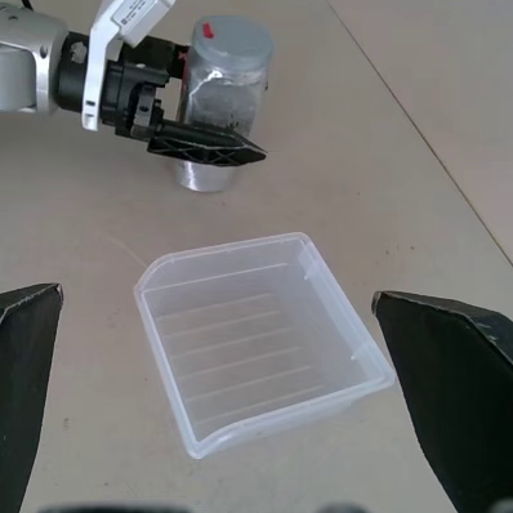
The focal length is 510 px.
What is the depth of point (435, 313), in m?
0.08
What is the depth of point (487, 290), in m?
0.36
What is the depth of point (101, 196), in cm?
35.5
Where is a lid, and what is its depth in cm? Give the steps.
Position in the image: (235, 43)
Edge pixels: (192, 43), (272, 43)
Size in pixels = 272 - 192 = 80 px
Physical size ≈ 4.9 cm
Depth = focal length · physical size / size in pixels = 510 · 4.9 / 80 = 31.2 cm
